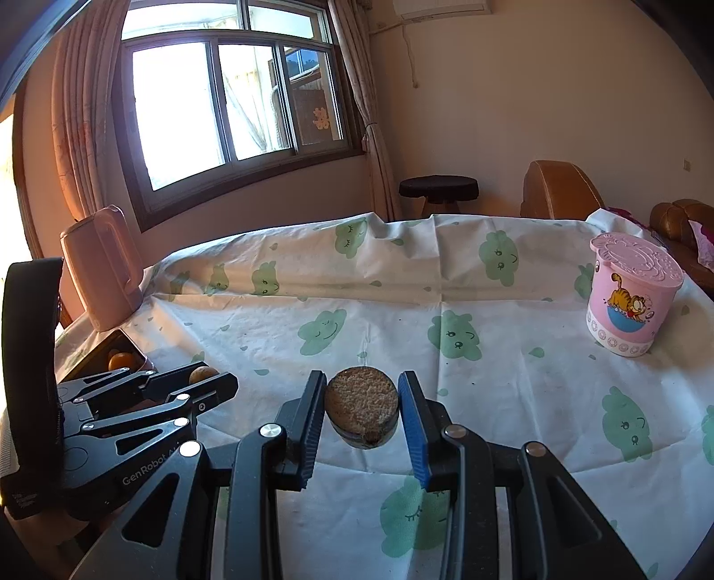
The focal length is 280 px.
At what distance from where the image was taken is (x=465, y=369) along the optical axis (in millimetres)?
191

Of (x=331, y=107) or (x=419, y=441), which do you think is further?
(x=331, y=107)

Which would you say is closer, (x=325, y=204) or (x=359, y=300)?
(x=359, y=300)

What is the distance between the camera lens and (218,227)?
4.001 feet

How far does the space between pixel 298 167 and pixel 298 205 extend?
0.256 metres

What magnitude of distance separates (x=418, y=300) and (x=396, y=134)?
2.378 m

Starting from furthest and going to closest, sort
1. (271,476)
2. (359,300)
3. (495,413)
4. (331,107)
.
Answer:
(331,107), (359,300), (495,413), (271,476)

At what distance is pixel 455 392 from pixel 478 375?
26 millimetres

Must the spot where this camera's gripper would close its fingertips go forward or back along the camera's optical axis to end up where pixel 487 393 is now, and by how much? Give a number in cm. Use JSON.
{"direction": "forward", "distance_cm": 3.9}

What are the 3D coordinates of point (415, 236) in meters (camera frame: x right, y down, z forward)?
(0.063, -0.080, 0.301)

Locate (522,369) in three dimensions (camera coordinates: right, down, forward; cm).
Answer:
(12.4, 4.7, 17.9)

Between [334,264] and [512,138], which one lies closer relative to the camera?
[334,264]

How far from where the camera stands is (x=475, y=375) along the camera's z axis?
18.3 centimetres

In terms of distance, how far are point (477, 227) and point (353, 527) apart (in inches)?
11.90

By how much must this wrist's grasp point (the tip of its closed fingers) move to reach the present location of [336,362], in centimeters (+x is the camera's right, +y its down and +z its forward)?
(-2.0, 0.8, 9.1)

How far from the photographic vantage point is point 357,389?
115 millimetres

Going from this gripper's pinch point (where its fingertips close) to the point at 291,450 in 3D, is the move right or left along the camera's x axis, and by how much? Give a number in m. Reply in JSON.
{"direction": "left", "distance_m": 0.021}

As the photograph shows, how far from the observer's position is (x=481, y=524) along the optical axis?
4.0cm

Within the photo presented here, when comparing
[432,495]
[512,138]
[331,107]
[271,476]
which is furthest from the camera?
[331,107]

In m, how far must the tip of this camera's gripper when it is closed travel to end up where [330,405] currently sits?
0.024

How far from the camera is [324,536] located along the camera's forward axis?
107 millimetres

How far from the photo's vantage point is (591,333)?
188 millimetres

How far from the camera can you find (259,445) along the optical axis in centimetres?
6.8

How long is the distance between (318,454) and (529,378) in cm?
15.7

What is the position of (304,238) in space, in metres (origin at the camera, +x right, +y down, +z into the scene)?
(-0.072, -0.089, 0.343)

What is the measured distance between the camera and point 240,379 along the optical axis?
0.716 feet

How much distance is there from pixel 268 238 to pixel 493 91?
2.255 m
